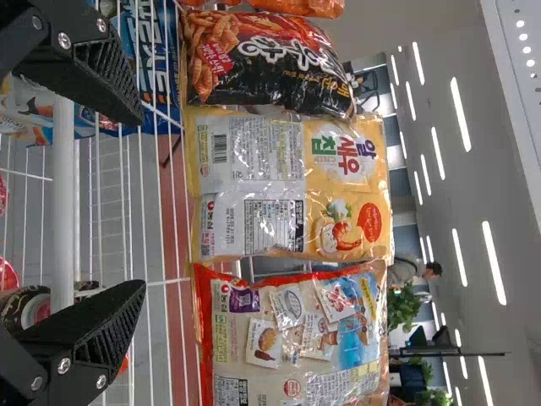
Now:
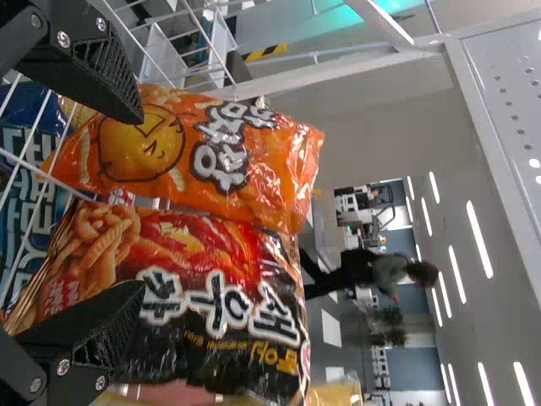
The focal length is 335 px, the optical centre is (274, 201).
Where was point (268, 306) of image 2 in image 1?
[327, 59]
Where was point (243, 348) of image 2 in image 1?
[317, 82]
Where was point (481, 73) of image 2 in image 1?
out of view
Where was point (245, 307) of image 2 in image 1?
[316, 57]
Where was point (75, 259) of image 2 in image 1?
[208, 33]
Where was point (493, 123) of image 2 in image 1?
out of view
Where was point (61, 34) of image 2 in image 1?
on the gripper
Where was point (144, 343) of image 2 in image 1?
[263, 76]
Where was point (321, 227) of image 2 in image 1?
hidden
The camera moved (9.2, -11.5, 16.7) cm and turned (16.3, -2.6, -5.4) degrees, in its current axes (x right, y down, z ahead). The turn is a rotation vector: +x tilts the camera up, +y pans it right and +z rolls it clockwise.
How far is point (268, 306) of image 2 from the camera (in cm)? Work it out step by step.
In image 1: (327, 59)
Lens distortion: small
Corrected for the turn = (327, 59) rotated by (-16.3, 2.6, 5.4) degrees = (346, 167)
Disparity in y = 167 - 306 = -139 px
Pixels from centre = 167 - 201 = -34 px
Depth = (focal length * move down - pixels from centre * move ahead) / disparity = (335 * (-11.5) - (-34) * 16.7) / (-139) = (-3852.5 - (-567.8)) / (-139) = -3284.7 / (-139) = 23.6 cm
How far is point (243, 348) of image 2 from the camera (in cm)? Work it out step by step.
In image 1: (317, 82)
Lens distortion: small
Corrected for the turn = (317, 82) rotated by (-16.3, 2.6, 5.4) degrees = (336, 186)
Disparity in y = 186 - 348 = -162 px
Pixels from centre = 186 - 201 = -15 px
Depth = (focal length * move down - pixels from centre * move ahead) / disparity = (335 * (-11.5) - (-15) * 16.7) / (-162) = (-3852.5 - (-250.5)) / (-162) = -3602 / (-162) = 22.2 cm
